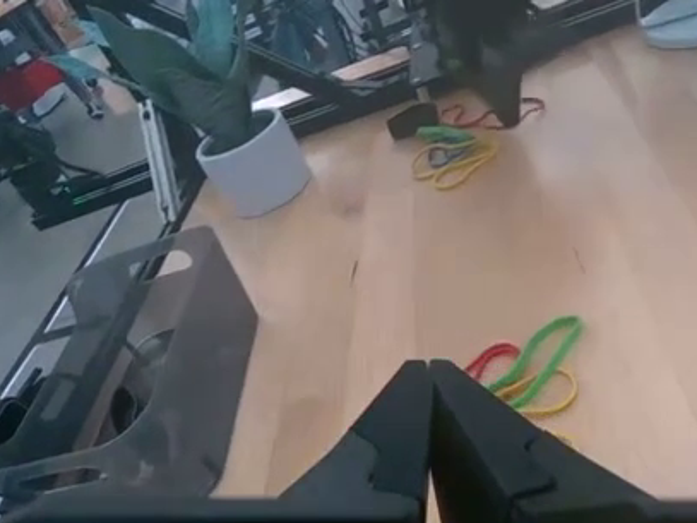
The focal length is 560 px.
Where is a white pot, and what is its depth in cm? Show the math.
Location: (261, 172)
Endpoints: (216, 186), (296, 143)
Apparent size = √((296 - 216)² + (186 - 143)²) = 91 px
Physical size ≈ 9.2 cm
Distance from the camera = focal length · physical size / apparent size = 560 · 9.2 / 91 = 56.6 cm
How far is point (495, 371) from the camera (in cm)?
32.3
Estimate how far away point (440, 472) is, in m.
0.094
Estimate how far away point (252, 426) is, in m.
0.364
